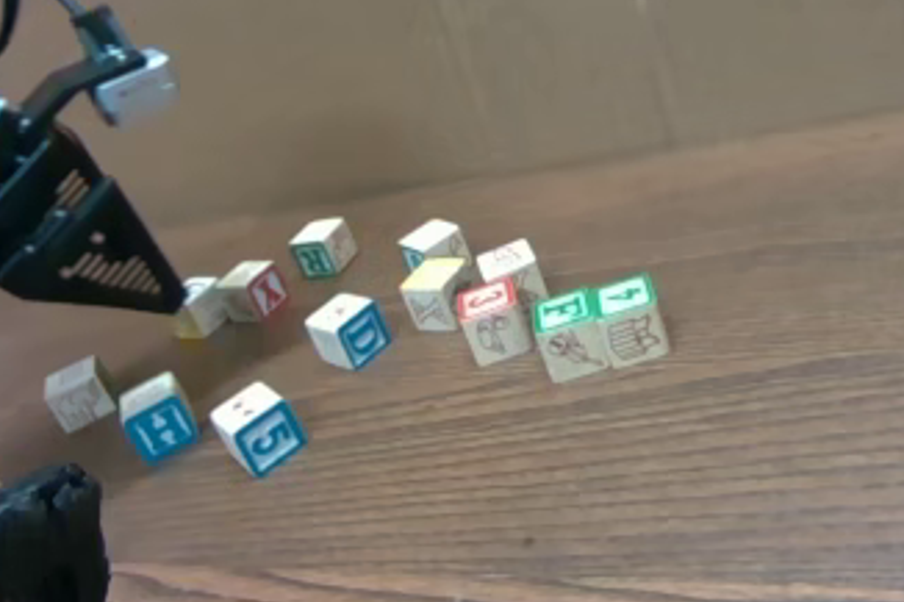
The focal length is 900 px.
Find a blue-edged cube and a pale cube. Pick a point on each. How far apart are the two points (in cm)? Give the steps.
Blue-edged cube: pixel (256, 425), depth ≈ 44.0 cm
Pale cube: pixel (489, 312), depth ≈ 46.4 cm
Gap in the image plane ≈ 12.4 cm
Depth gap = 46.4 - 44.0 = 2.4 cm
Total distance = sqrt(gap in the image plane^2 + depth gap^2) = sqrt(12.4^2 + 2.4^2) = 12.6 cm
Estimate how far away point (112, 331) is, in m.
0.67
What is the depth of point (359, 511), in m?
0.40
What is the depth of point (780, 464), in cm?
34.9
